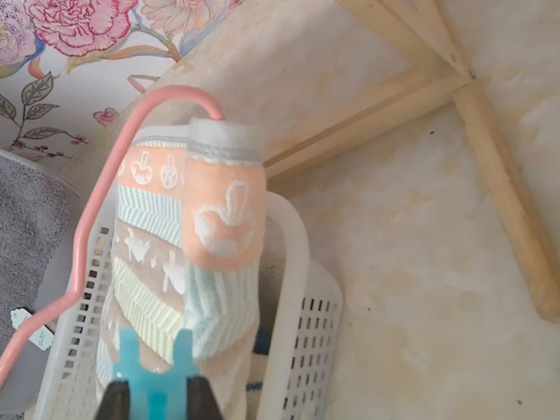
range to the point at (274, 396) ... 23 centimeters
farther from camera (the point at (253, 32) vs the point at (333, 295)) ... the point at (253, 32)
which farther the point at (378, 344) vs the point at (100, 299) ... the point at (100, 299)
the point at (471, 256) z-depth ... 30 centimeters
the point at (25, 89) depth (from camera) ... 53 centimeters
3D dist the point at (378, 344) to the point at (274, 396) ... 11 centimeters
